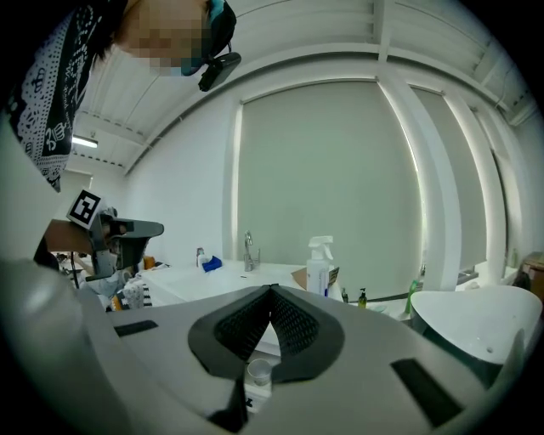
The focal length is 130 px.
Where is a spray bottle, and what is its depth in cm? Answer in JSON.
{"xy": [318, 265], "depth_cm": 31.0}
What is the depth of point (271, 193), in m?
1.03
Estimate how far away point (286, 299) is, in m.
0.09
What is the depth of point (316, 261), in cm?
31.9
